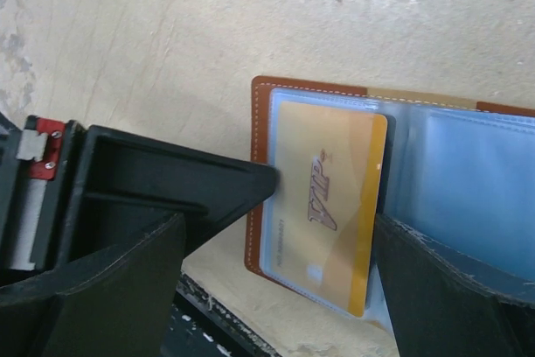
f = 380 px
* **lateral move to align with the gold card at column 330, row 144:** right: 2.2cm
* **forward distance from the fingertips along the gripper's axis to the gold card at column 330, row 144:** 2.7cm
